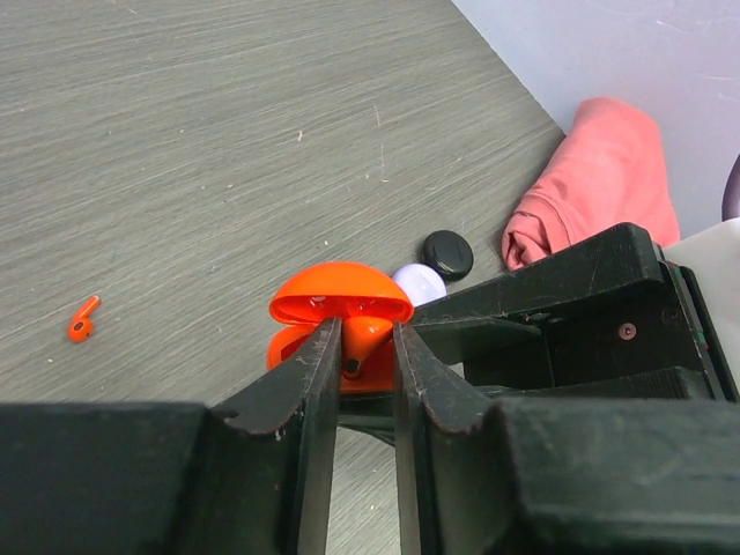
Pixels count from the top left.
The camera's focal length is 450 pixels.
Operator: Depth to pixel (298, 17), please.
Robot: about 48.5 centimeters
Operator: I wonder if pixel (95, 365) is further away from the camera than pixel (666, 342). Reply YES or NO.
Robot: YES
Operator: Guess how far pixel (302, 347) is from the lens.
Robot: about 11.6 centimeters
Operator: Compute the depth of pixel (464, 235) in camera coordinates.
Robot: about 43.8 centimeters
